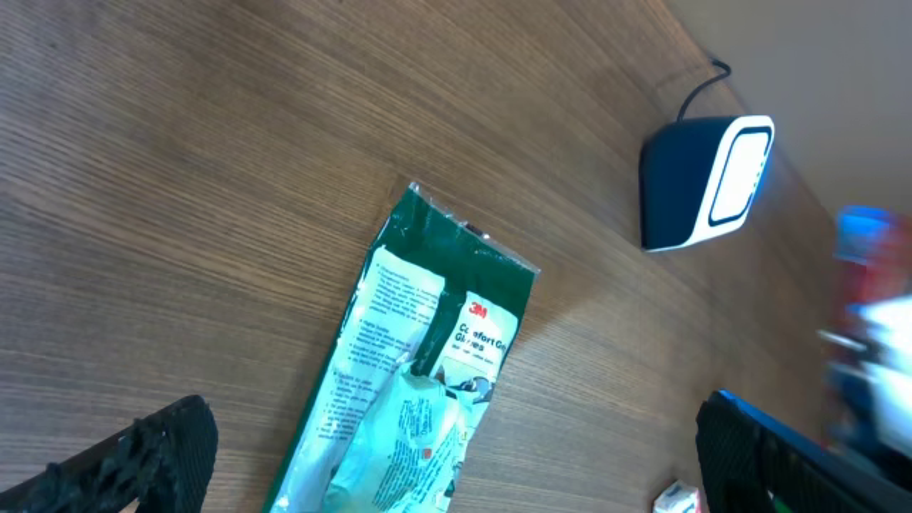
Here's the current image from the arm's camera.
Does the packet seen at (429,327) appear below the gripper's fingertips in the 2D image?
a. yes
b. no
b
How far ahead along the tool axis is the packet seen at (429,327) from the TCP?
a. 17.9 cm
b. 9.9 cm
a
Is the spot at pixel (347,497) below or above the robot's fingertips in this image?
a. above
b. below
b
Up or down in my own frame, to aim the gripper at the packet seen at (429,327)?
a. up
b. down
b
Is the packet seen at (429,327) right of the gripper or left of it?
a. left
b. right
a
